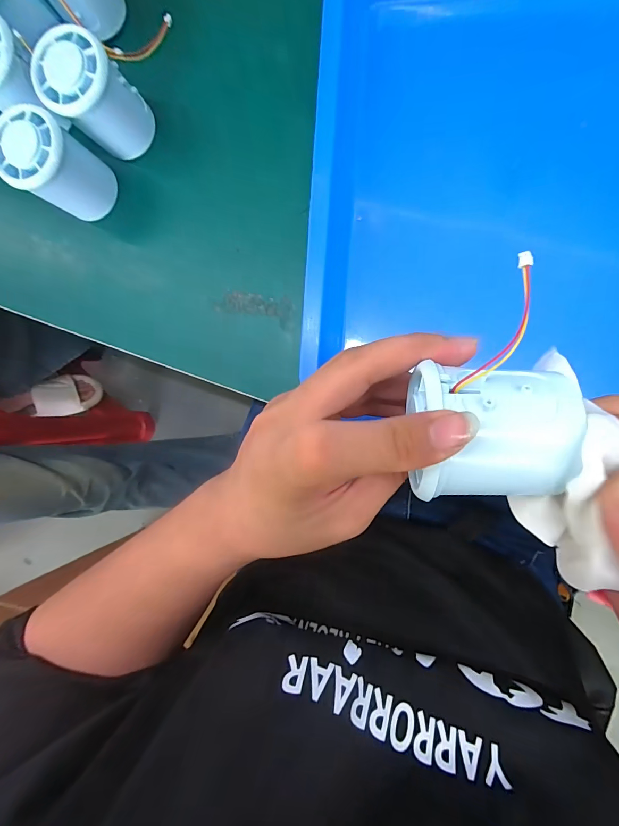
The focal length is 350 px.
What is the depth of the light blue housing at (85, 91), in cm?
27.3
